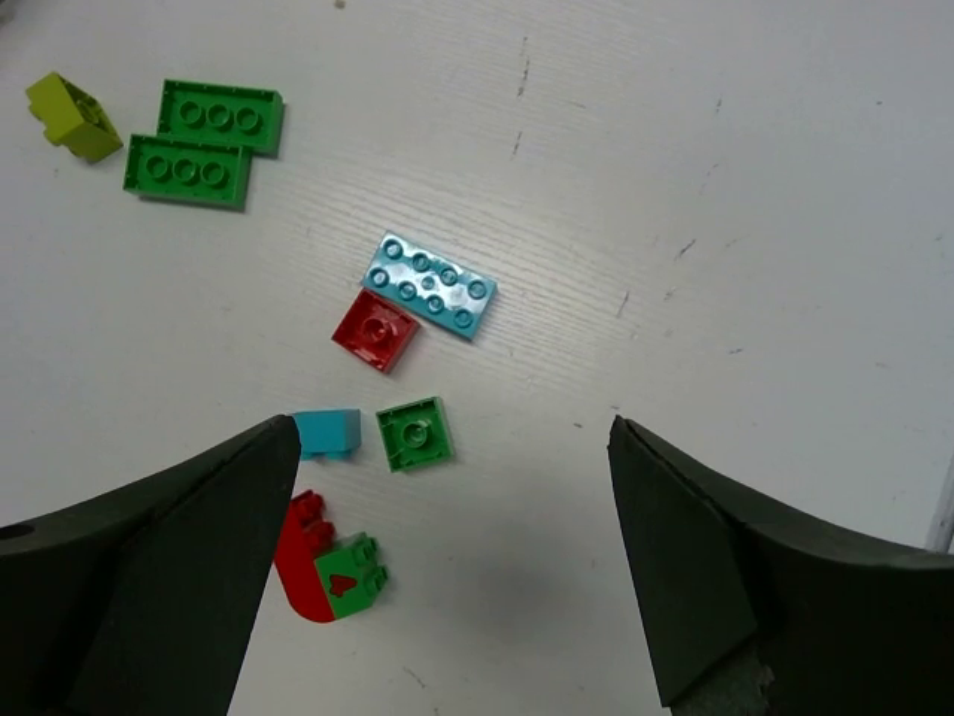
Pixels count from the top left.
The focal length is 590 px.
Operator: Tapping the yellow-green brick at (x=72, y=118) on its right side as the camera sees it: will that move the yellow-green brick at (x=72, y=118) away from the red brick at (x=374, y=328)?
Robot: yes
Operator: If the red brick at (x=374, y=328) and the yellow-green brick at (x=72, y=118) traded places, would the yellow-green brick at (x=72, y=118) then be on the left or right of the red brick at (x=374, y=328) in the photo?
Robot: right
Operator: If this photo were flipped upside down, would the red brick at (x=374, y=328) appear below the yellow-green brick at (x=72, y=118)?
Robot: no
